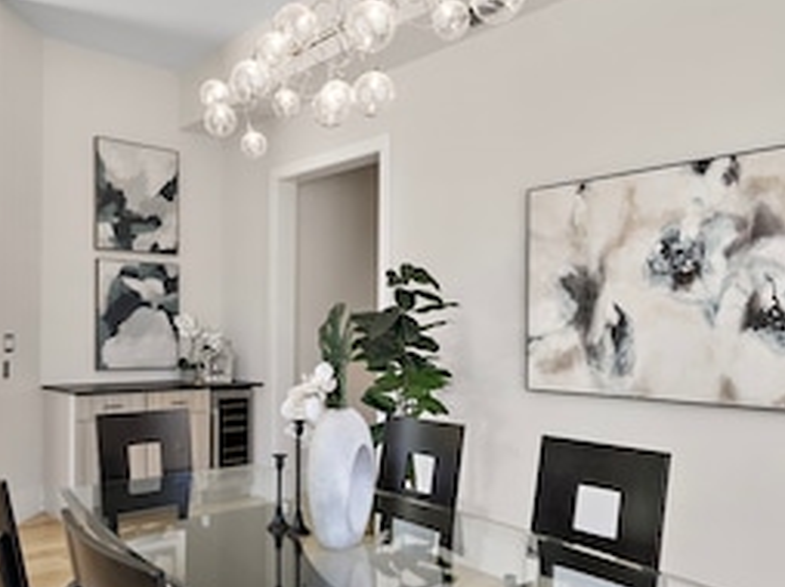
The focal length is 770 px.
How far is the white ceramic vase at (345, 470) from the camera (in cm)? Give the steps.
Edges: (340, 408), (340, 549)
Physical size ≈ 36.8 cm
Size in pixels = 549 − 408 = 141 px
Depth = focal length × physical size / size in pixels = 770 × 36.8 / 141 = 201.0 cm
